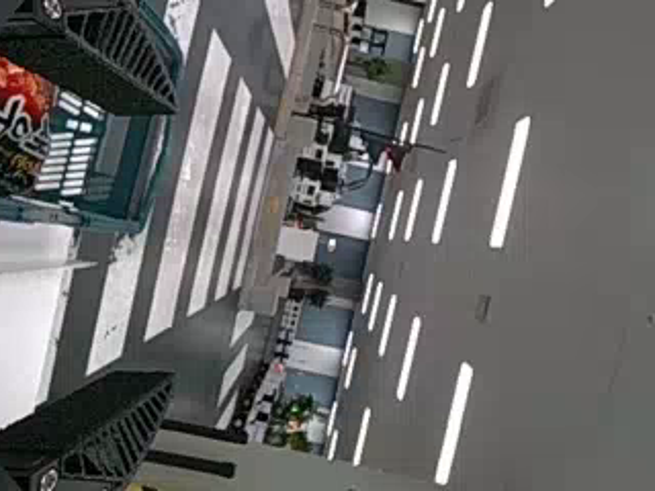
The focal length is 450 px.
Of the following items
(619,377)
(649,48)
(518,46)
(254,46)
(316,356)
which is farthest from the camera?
(316,356)

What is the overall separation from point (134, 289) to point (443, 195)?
5.09 meters

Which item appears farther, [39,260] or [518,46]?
[518,46]

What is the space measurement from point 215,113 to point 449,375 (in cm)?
349.6

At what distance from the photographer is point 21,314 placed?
569 millimetres

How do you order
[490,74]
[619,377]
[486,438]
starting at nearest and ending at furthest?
1. [619,377]
2. [486,438]
3. [490,74]

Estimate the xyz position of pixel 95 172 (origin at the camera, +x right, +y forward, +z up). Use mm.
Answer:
(-252, 490, 79)

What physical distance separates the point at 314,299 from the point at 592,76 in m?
12.60

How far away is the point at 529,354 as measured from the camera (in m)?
3.14

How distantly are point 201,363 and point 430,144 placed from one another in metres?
5.97

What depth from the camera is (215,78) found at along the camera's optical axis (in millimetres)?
3384

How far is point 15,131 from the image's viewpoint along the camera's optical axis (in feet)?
1.33

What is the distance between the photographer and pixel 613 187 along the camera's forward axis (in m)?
2.62

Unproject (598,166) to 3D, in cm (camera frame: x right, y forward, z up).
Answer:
(177.4, 281.5, 51.6)

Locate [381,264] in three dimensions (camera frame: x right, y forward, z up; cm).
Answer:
(142.5, 1154.4, -50.6)

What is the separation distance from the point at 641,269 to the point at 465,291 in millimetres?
2695

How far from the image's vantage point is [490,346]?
12.681ft

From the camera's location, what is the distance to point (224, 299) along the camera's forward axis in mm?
5589

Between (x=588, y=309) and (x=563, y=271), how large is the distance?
0.43 metres

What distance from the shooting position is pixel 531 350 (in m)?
3.13

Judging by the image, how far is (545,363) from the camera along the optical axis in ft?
9.55

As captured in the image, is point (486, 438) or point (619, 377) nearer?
point (619, 377)
